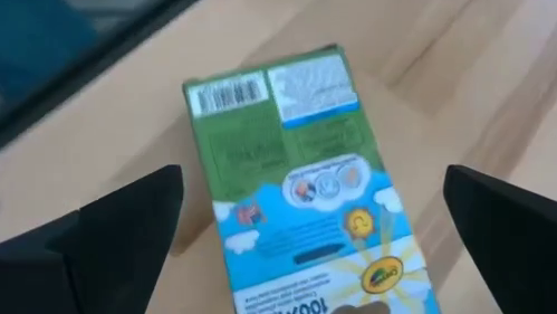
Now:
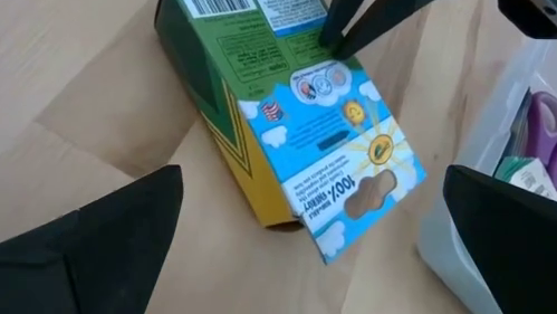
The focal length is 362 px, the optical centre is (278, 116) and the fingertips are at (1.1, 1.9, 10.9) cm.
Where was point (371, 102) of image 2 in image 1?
[387, 213]
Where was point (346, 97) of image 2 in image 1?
[354, 203]
